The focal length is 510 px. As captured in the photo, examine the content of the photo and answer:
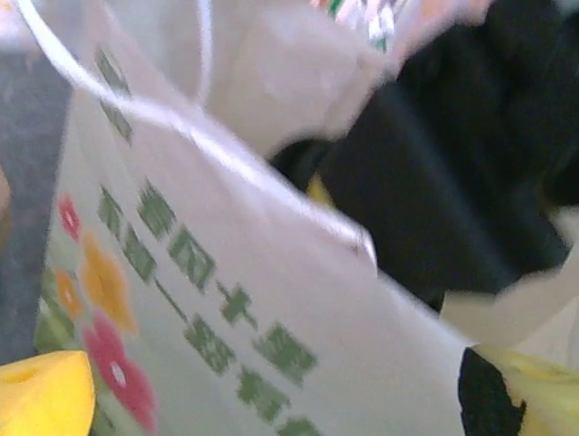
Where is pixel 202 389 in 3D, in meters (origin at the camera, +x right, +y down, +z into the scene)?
(-0.036, 0.070, 0.212)

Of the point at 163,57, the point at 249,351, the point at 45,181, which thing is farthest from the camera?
the point at 45,181

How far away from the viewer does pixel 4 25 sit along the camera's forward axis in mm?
558

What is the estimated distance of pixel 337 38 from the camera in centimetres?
25.2

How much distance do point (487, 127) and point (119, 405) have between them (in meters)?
0.24

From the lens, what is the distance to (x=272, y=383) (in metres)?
0.18

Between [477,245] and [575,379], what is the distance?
4.3 centimetres

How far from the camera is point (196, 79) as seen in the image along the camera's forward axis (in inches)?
9.21

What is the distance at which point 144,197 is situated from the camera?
0.595 feet

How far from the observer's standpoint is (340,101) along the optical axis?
262 mm

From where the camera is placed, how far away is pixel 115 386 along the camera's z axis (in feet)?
0.89

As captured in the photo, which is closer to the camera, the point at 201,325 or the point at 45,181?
the point at 201,325

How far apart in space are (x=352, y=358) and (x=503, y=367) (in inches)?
2.92

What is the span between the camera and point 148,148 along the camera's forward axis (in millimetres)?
168

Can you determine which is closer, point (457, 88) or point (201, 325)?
point (457, 88)

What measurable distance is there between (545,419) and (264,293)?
4.01 inches

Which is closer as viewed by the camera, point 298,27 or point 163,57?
point 163,57

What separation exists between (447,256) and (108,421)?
253 mm

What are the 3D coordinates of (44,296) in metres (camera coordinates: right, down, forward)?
(-0.145, 0.046, 0.297)

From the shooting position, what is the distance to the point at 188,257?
0.583 ft

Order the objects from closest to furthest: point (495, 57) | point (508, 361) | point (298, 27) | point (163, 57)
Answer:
point (508, 361)
point (495, 57)
point (163, 57)
point (298, 27)

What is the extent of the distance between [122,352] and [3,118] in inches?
13.53

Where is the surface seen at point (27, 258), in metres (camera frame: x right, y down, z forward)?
(-0.203, 0.032, 0.387)
